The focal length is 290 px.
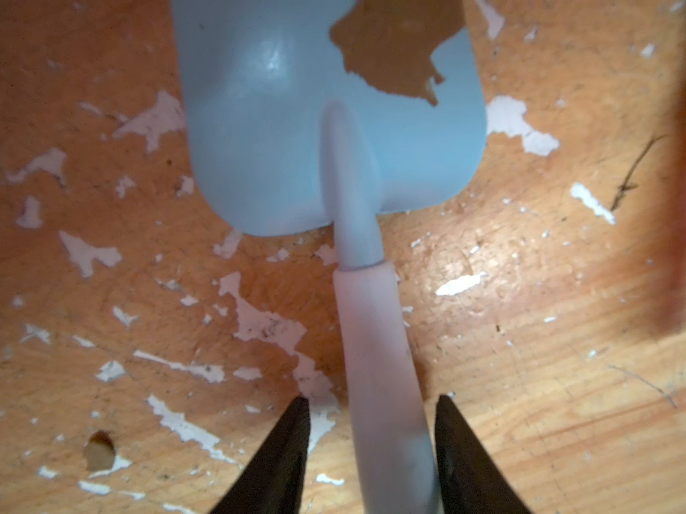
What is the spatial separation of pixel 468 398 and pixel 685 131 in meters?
0.10

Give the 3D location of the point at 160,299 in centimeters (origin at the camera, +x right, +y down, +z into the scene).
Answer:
(-5.6, 1.2, 9.5)

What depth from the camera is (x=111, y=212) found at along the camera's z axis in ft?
0.29

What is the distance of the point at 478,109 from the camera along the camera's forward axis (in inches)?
2.96

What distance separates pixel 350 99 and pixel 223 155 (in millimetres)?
36

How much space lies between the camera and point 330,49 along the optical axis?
2.84 inches

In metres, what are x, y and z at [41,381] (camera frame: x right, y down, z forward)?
(-0.097, 0.038, 0.104)

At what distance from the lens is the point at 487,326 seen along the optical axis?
94 mm

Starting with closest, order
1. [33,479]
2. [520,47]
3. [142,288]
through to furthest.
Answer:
1. [520,47]
2. [142,288]
3. [33,479]

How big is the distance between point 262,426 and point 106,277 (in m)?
0.07

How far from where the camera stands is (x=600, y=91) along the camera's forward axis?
0.242ft

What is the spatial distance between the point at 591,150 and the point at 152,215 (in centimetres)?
12.9

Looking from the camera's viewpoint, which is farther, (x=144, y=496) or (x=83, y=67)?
(x=144, y=496)

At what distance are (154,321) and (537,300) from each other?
0.12 meters

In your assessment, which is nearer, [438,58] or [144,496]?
[438,58]

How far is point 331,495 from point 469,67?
146mm

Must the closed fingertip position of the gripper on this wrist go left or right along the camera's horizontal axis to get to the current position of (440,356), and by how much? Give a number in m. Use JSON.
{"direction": "right", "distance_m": 0.026}

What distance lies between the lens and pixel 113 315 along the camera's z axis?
0.10m

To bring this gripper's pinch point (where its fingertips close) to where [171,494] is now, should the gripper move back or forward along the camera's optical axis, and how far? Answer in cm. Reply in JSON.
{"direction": "forward", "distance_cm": 2.0}

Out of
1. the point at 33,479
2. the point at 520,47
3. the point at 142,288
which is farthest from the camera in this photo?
the point at 33,479

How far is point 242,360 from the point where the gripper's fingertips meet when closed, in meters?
0.04

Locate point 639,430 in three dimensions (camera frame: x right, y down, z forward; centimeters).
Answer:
(11.6, 6.4, 10.5)

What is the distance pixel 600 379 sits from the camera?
0.323 ft

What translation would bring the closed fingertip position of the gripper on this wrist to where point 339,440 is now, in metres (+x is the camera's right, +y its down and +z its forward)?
(-0.009, 0.015, 0.012)

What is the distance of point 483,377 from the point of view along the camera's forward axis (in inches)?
3.92

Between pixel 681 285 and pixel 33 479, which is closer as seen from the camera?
pixel 681 285

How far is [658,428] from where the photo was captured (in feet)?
0.34
